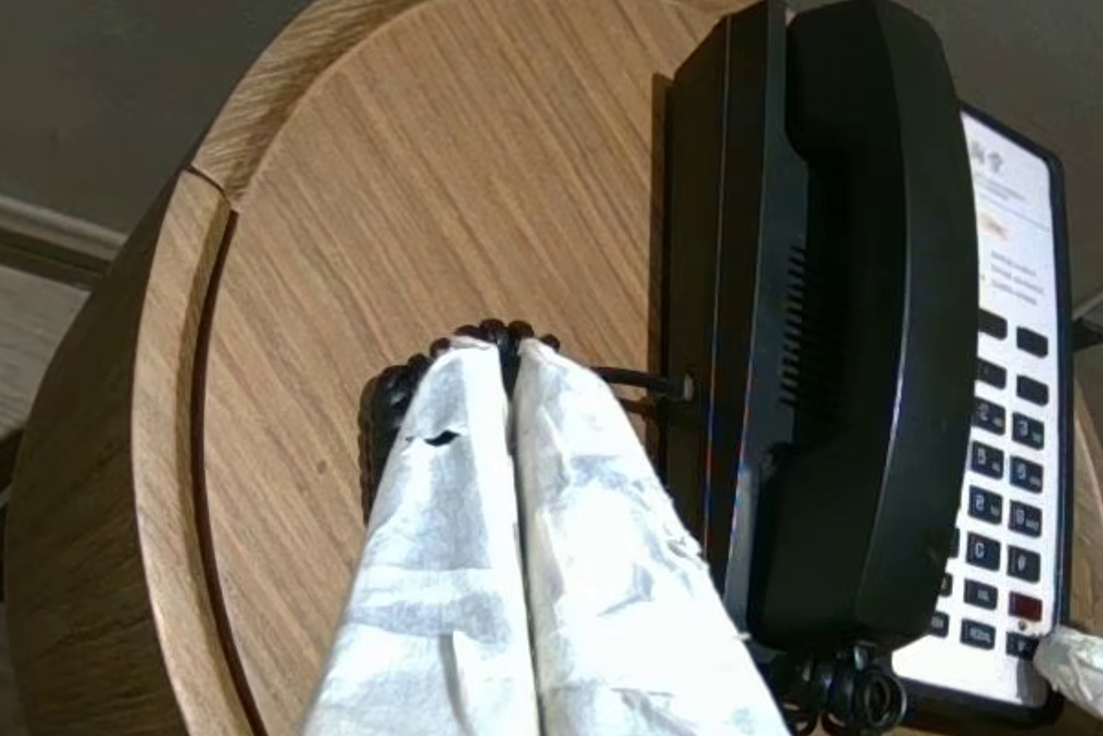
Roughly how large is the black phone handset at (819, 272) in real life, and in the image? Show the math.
Real size ≈ 22.1 cm
Endpoints: (819, 8), (819, 718)
Size in the image = 718 - 8 = 710 px
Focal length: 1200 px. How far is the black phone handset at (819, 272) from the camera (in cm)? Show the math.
Depth = focal length · real size / size in the image = 1200 · 22.1 / 710 = 37.4 cm
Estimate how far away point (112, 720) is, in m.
0.319
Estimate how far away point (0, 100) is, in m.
0.751
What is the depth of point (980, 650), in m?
0.377
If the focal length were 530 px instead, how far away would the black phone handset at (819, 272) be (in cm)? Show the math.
Depth = focal length · real size / size in the image = 530 · 22.1 / 710 = 16.5 cm
